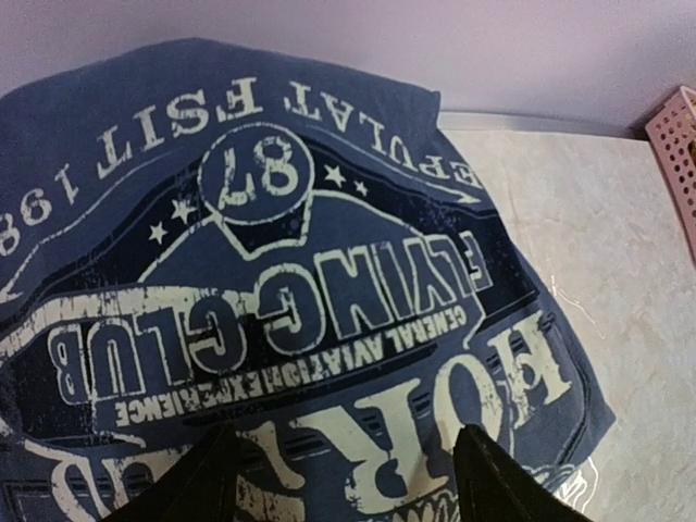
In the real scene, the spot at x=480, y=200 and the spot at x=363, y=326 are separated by 3.3 inches, point to point.
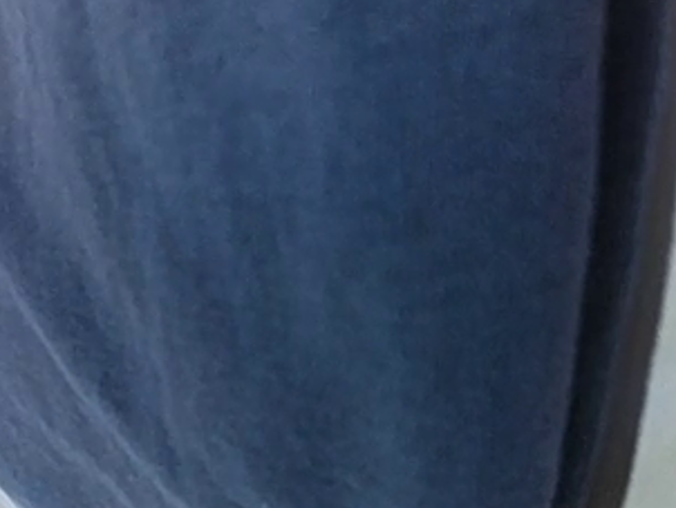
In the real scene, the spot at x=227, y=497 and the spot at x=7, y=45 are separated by 2.3 inches, point to point.
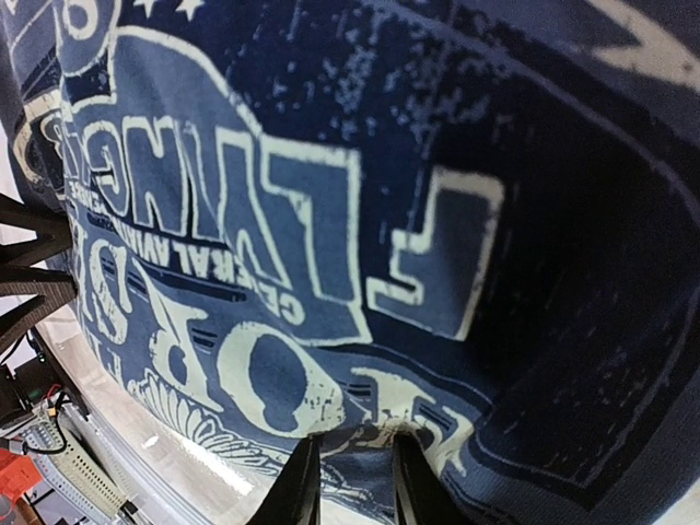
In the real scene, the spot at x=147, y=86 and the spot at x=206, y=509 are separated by 13.1 inches, point to point.
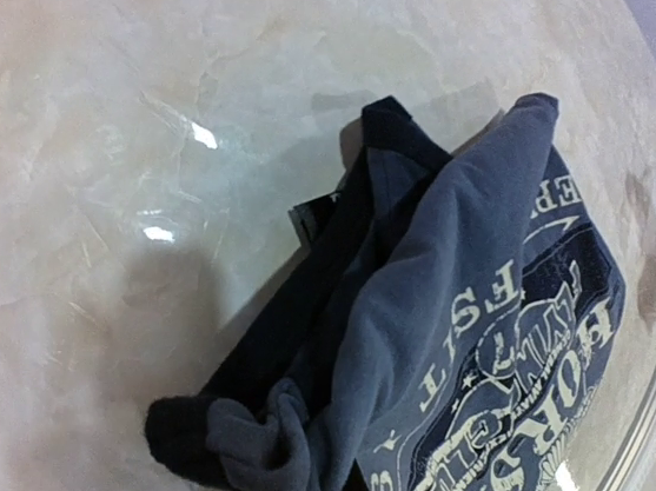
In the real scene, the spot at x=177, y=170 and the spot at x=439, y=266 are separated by 4.1 inches, point to point.
